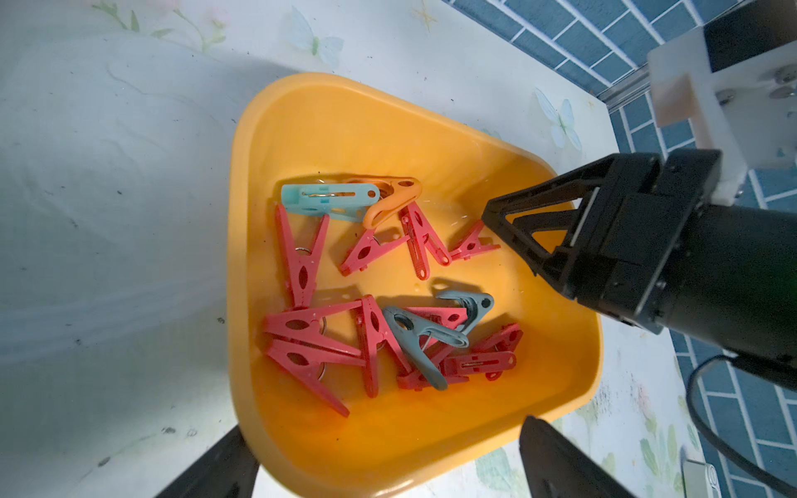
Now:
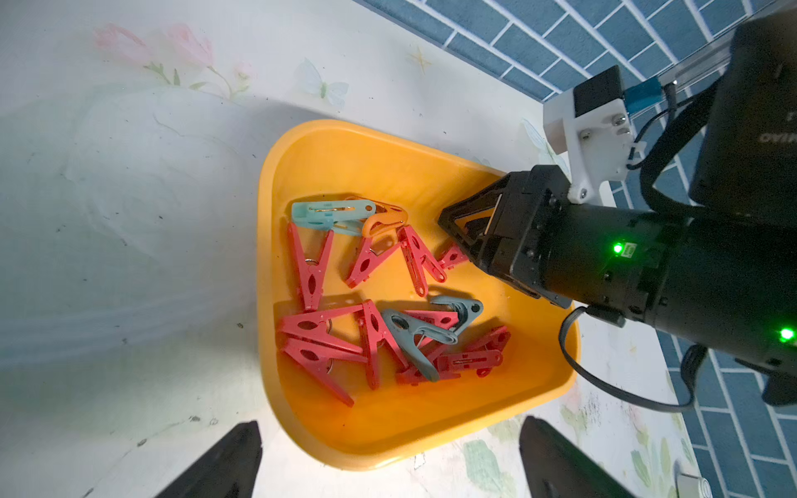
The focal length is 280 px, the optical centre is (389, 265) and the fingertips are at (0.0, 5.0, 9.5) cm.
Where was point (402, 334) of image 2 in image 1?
[406, 335]
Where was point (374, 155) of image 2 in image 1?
[376, 118]
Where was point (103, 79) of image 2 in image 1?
[40, 19]
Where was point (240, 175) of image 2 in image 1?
[217, 143]
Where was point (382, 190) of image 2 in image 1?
[386, 166]
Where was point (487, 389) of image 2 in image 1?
[499, 396]
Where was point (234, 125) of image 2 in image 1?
[208, 83]
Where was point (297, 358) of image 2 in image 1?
[283, 363]
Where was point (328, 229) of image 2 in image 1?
[323, 214]
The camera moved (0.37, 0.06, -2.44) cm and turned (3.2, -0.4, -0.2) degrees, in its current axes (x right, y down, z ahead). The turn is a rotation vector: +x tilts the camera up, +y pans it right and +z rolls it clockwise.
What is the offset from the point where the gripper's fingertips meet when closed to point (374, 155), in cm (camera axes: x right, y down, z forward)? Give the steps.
Match in image 1: (376, 118)
Lens distortion: small, but non-square pixels can throw off triangulation
Depth ~ 18.3 cm
Right of the camera ~ -1.0 cm
Down from the camera ~ -6.8 cm
From the fingertips = (right, down, depth) - fingertips = (-1.0, -6.8, 18.3) - (0.0, 5.0, 9.5) = (-1.0, -11.8, 8.8) cm
Would closing now pinch that exact spot? no
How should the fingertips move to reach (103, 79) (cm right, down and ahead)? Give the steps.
Match in image 1: (40, 19)
Lens distortion: small
Without the rotation = (40, 19) rotated by (-3.2, 0.4, 0.2) degrees = (61, 46)
Parallax in x = 61 - 103 = -42 px
Pixels from centre = 61 - 389 = -328 px
Depth = (focal length * move right - pixels from centre * move ahead) / parallax = (280 * 0.37 - (-328) * (-2.44)) / (-42) = (103.6 - 800.32) / (-42) = -696.72 / (-42) = 16.6 cm
Right of the camera ~ -17.0 cm
Down from the camera ~ -10.4 cm
From the fingertips = (right, down, depth) - fingertips = (-17.0, -10.4, 16.6) - (0.0, 5.0, 9.5) = (-17.0, -15.4, 7.1) cm
Would closing now pinch that exact spot? no
